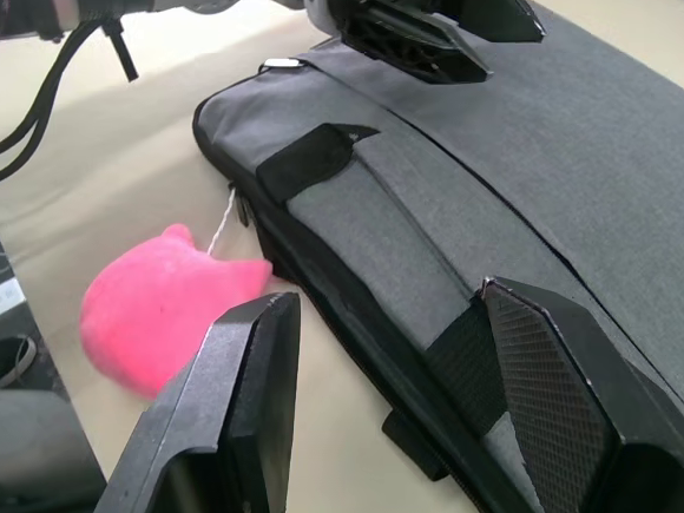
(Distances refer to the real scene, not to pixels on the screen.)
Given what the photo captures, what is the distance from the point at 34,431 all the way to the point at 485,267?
41.4cm

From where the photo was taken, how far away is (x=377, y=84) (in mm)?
305

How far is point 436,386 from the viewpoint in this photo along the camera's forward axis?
0.667 ft

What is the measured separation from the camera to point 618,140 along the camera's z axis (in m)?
0.277

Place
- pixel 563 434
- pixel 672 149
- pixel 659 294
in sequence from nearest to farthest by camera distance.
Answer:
1. pixel 563 434
2. pixel 659 294
3. pixel 672 149

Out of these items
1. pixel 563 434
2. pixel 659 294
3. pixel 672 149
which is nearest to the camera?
pixel 563 434

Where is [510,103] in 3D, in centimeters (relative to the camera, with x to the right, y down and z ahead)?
(10.7, -9.7, 29.3)

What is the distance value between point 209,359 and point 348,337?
6.67 inches

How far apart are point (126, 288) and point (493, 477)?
0.650ft

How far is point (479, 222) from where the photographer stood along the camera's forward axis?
241 millimetres

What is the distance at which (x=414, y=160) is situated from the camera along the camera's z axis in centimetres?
26.5

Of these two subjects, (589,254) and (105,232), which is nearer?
(589,254)

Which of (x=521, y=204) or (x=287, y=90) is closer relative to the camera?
(x=521, y=204)

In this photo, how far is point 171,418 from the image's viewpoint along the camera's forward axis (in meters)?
0.061

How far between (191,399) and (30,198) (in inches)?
13.47

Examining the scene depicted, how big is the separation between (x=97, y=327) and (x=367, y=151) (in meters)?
0.173

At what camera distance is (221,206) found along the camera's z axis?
31.8 cm

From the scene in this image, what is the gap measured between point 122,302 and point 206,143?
0.120m

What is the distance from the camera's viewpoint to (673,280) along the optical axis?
22.6 centimetres

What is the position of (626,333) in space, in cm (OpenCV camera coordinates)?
(13.1, 3.5, 21.1)

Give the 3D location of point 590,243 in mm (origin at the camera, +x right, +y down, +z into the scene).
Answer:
(127, -7, 236)

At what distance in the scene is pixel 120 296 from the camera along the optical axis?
0.240 m

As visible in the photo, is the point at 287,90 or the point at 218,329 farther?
the point at 287,90
